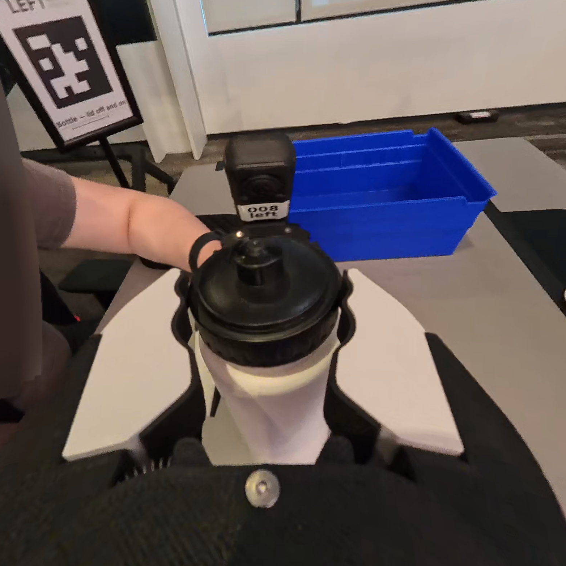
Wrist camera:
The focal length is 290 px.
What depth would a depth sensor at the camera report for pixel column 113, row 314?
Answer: 0.399 m
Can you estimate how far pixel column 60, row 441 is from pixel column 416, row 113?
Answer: 3.217 m
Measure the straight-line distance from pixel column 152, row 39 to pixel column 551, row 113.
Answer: 3.149 m
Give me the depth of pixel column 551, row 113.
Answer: 2.583 m
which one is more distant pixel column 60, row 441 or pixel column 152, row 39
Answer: pixel column 152, row 39
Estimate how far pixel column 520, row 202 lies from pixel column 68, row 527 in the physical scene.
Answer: 0.647 m
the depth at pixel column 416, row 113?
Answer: 2.634 m
